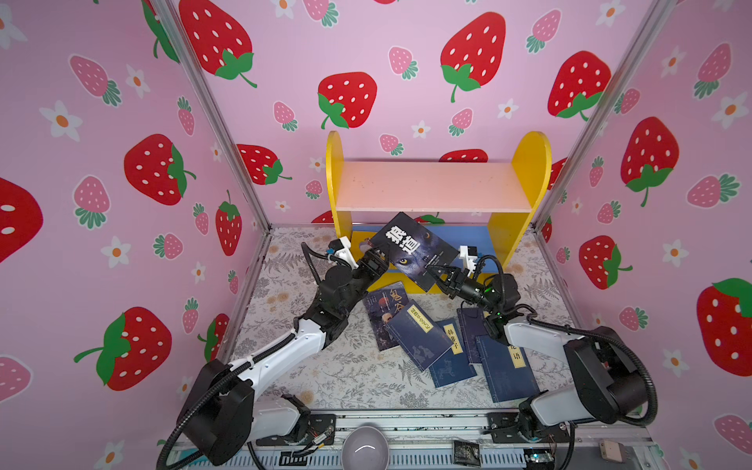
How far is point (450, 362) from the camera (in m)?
0.858
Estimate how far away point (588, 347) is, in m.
0.469
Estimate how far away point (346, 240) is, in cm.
72.1
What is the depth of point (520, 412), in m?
0.675
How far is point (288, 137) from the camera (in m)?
0.955
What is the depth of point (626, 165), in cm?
82.1
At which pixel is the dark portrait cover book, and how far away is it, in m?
(381, 305), 0.978 m
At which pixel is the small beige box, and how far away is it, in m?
(610, 451), 0.704 m
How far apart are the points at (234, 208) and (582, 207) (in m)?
1.263
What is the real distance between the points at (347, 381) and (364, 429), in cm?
16.3
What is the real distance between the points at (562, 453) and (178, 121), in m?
1.316
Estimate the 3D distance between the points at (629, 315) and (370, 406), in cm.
76.8
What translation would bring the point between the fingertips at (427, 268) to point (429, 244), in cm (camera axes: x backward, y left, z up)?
-2.7, -1.0, 6.5
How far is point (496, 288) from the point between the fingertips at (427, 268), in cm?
19.4
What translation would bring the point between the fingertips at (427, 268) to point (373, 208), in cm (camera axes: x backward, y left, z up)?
5.9, 14.4, 15.1
